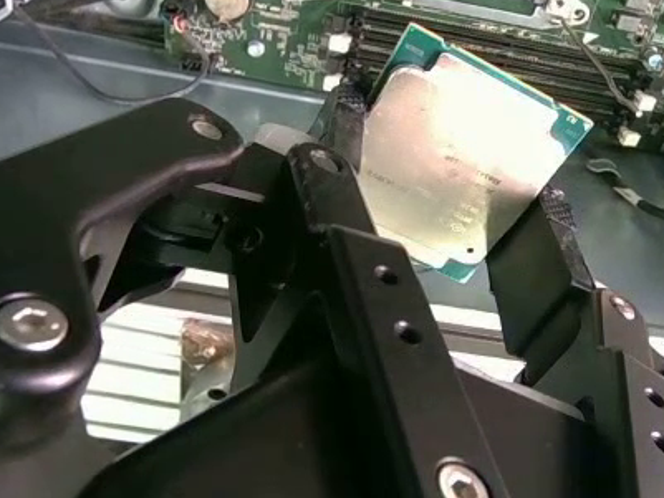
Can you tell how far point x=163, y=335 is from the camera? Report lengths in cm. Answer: ~49.2 centimeters
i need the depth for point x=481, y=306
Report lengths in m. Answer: ~0.219 meters
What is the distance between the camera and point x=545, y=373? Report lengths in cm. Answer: ~11.8 centimeters
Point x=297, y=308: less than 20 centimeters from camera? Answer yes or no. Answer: yes
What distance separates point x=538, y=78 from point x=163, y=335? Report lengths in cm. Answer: ~32.3 centimeters
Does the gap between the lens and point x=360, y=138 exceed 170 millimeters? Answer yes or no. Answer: no
